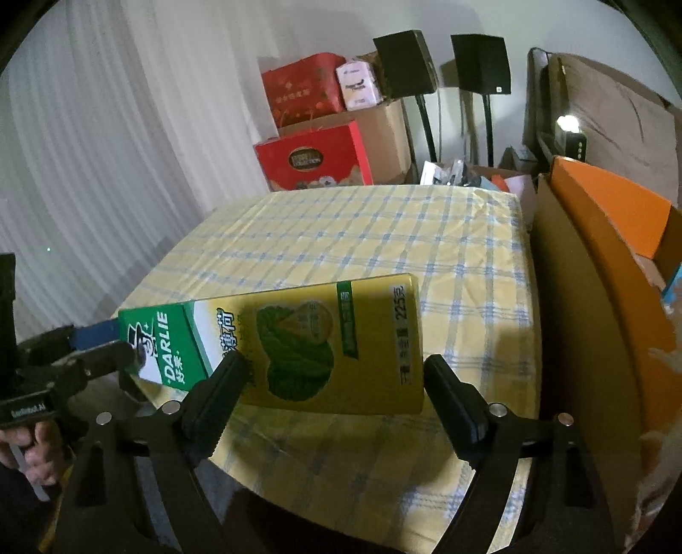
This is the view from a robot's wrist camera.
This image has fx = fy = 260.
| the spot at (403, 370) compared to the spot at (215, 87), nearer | the spot at (403, 370) |
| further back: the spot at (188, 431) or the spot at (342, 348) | the spot at (342, 348) |
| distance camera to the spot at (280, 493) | 0.118 m |
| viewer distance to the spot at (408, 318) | 0.089 m |
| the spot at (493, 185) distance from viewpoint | 0.575 m |
